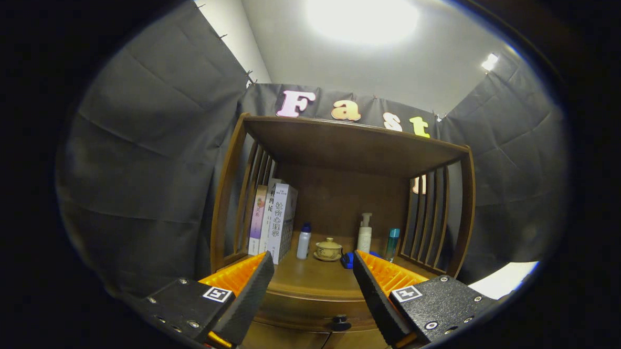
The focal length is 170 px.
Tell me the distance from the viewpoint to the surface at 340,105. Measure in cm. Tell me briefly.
Approximately 132.9 cm.
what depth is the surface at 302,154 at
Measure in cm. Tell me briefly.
53.1 cm, roughly.
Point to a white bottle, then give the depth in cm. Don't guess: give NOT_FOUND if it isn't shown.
303,241, 47.1 cm
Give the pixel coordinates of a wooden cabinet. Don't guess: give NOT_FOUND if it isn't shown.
339,142
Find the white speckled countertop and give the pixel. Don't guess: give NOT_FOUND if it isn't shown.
NOT_FOUND
